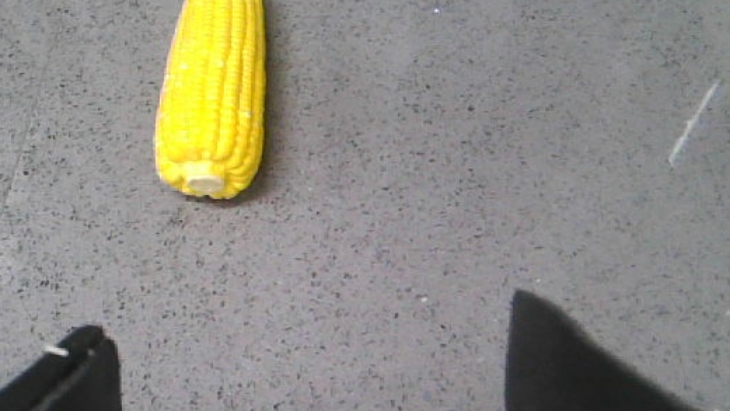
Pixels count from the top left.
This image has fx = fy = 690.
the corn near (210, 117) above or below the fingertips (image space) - Above
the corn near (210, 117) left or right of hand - Left
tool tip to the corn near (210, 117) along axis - 20.7 centimeters
